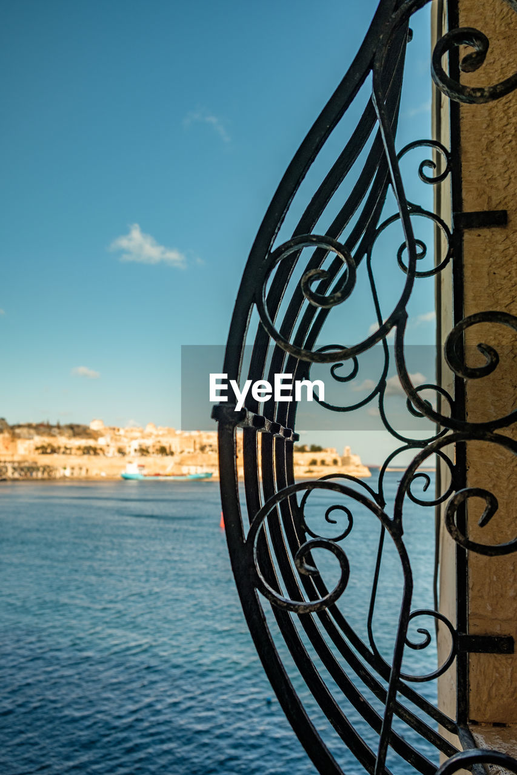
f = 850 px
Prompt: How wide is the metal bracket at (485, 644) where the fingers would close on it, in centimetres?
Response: approximately 3.0 cm

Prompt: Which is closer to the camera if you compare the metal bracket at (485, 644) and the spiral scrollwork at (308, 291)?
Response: the spiral scrollwork

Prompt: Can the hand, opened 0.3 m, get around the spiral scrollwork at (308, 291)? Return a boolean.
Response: true

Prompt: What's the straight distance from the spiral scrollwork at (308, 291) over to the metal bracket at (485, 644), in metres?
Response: approximately 0.678 m

